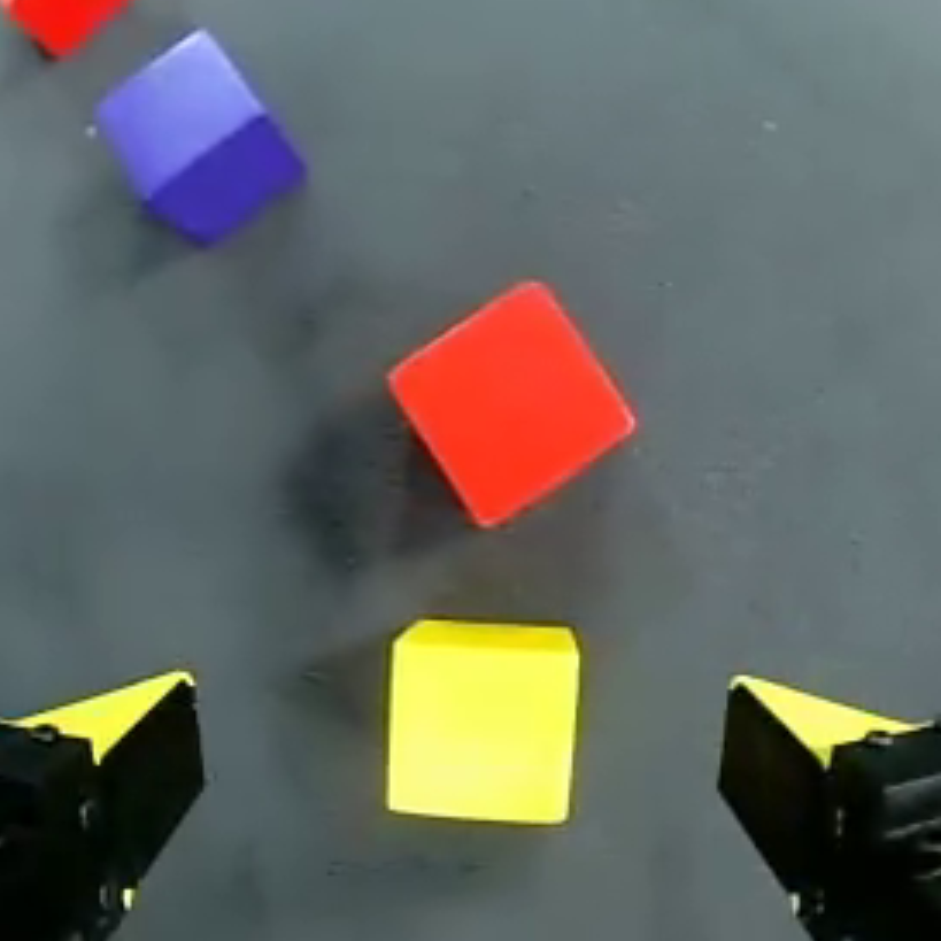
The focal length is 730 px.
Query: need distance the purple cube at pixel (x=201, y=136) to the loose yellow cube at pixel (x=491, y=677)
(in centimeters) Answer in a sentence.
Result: The estimated distance from the loose yellow cube at pixel (x=491, y=677) to the purple cube at pixel (x=201, y=136) is 11.1 cm.
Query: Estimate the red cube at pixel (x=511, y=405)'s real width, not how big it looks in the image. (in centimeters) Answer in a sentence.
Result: A grasp on the red cube at pixel (x=511, y=405) requires a jaw opening of about 3.0 cm.
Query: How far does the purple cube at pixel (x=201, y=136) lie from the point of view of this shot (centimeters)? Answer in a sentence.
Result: Looking through the camera, the purple cube at pixel (x=201, y=136) is about 12.6 cm away.
